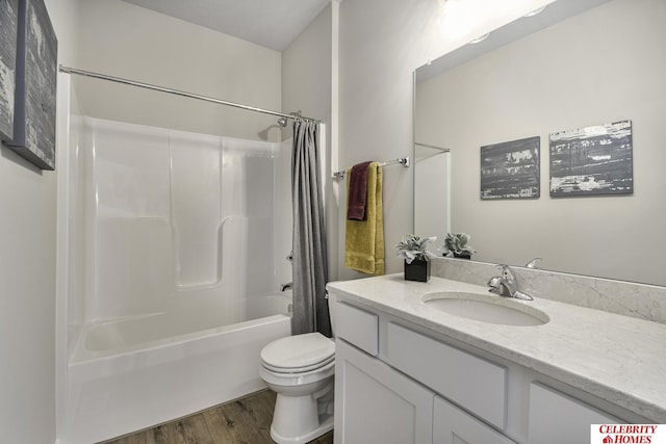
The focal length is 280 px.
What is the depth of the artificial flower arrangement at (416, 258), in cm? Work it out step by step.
Endpoints: (415, 235), (415, 281)
Physical size ≈ 21.6 cm
Size in pixels = 281 − 235 = 46 px
Distance from the camera = focal length × physical size / size in pixels = 280 × 21.6 / 46 = 131.5 cm
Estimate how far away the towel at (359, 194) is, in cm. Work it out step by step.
Endpoints: (361, 162), (356, 221)
Physical size ≈ 35.9 cm
Size in pixels = √((361 − 356)² + (221 − 162)²) = 59 px
Distance from the camera = focal length × physical size / size in pixels = 280 × 35.9 / 59 = 170.4 cm
